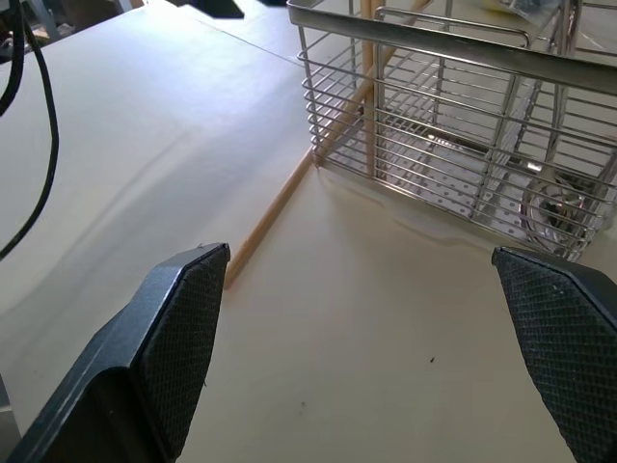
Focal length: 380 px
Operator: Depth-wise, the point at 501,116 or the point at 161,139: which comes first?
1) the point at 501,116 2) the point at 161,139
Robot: 1
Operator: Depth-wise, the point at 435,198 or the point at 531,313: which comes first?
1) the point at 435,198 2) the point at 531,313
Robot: 2
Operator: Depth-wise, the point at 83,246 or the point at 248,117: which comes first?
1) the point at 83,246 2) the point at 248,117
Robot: 1
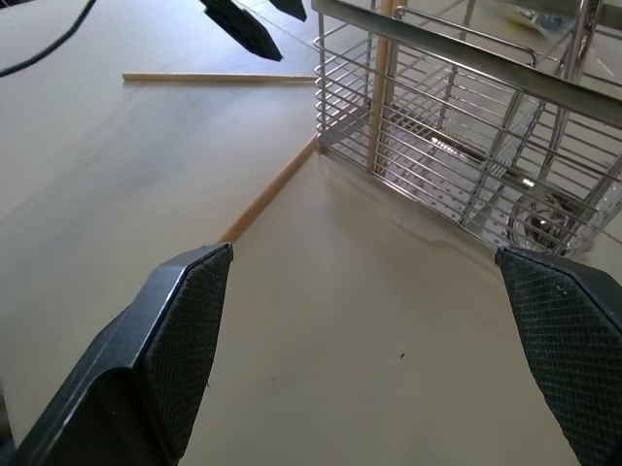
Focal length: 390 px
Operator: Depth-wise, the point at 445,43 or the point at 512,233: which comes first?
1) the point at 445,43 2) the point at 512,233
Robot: 1
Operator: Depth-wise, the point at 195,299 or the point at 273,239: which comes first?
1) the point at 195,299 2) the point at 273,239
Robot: 1
